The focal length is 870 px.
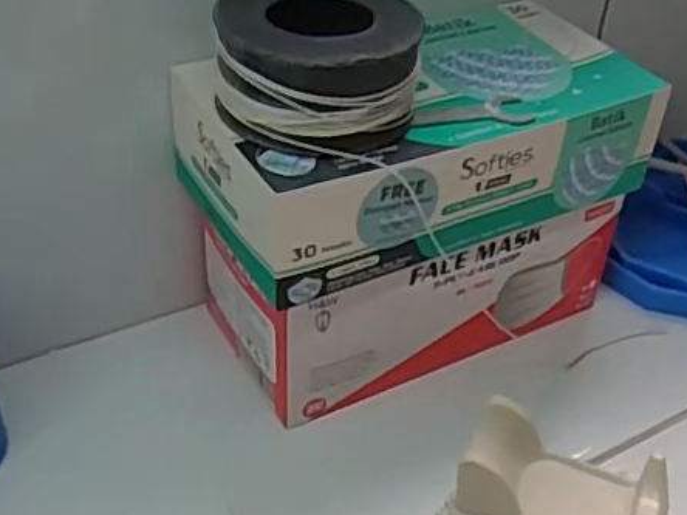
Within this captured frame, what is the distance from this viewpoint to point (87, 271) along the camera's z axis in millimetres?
497

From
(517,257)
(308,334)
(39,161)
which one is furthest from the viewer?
(39,161)

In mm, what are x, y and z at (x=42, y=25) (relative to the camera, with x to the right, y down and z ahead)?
(-163, -126, 481)

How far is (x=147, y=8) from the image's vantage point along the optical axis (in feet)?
1.687

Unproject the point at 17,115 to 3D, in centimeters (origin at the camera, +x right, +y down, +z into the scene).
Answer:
(-17.4, -7.6, 47.6)

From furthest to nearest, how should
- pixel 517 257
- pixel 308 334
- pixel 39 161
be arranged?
pixel 39 161 > pixel 517 257 > pixel 308 334

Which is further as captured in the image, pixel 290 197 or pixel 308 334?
pixel 308 334

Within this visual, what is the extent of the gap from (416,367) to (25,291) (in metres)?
0.211

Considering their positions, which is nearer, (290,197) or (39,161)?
(290,197)

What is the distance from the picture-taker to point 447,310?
42.3cm

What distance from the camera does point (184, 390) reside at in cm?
50.3

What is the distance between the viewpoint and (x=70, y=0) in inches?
19.27

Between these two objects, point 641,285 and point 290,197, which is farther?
point 641,285

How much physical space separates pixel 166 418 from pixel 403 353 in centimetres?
15.3

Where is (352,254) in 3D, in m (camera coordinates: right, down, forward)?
(0.004, -0.001, 0.361)

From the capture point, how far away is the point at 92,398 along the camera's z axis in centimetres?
47.6

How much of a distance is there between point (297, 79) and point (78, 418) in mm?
245

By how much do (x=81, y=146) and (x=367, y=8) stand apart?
0.711 ft

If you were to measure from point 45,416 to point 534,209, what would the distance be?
0.891ft

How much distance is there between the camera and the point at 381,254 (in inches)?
14.58

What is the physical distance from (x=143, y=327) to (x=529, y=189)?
0.232m

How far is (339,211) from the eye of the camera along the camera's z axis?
0.345 meters

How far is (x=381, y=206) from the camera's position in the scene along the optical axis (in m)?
0.352
